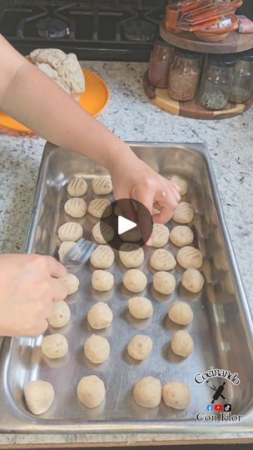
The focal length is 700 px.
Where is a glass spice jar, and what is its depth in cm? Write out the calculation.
Location: (216, 82)
Opposite edges: (210, 108), (223, 56)
Size in pixels = sqrt((223 - 210)^2 + (108 - 56)^2) = 54 px
Real size: about 9.5 cm
Depth = focal length * real size / size in pixels = 700 * 9.5 / 54 = 123.1 cm
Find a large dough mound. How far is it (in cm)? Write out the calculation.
Location: (60, 69)
Opposite edges: (36, 49), (84, 88)
Size in pixels = sqrt((84 - 36)^2 + (88 - 49)^2) = 62 px
Real size: about 10.5 cm
Depth = focal length * real size / size in pixels = 700 * 10.5 / 62 = 118.5 cm
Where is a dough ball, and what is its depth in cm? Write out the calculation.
Location: (38, 396)
Opposite edges: (38, 380), (39, 413)
Size in pixels = sqrt((39 - 38)^2 + (413 - 380)^2) = 33 px
Real size: about 4.0 cm
Depth = focal length * real size / size in pixels = 700 * 4.0 / 33 = 84.8 cm
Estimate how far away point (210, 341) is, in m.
0.941
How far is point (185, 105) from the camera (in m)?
1.248
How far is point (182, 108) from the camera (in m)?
1.241
